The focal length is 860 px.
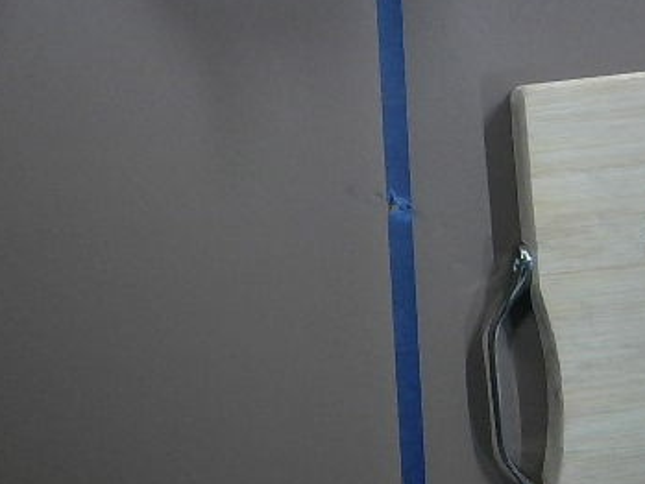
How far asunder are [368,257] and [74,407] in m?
0.129

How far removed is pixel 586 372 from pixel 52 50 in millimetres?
238

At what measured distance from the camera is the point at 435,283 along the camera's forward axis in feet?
1.116

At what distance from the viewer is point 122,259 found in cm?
33.3

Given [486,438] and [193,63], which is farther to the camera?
[486,438]

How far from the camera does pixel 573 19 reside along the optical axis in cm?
33.1

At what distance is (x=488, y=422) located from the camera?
1.138 feet

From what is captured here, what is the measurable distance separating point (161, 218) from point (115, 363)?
0.059 metres

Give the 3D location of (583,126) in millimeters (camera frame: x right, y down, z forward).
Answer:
(97, -43, 321)

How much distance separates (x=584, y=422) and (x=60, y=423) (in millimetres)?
204

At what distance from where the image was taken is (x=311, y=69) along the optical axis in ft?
1.078

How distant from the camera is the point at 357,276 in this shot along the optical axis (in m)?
0.338

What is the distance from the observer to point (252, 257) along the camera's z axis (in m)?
0.335

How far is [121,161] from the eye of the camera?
329 mm

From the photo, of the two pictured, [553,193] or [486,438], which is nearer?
[553,193]

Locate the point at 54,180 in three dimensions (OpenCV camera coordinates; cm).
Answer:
(-10.3, -2.4, 32.8)

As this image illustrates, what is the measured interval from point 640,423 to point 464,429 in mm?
67

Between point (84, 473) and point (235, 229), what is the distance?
4.45 inches

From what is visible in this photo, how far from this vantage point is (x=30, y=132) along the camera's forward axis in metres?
0.325

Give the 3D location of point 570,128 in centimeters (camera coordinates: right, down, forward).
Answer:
(9.3, -4.3, 32.1)
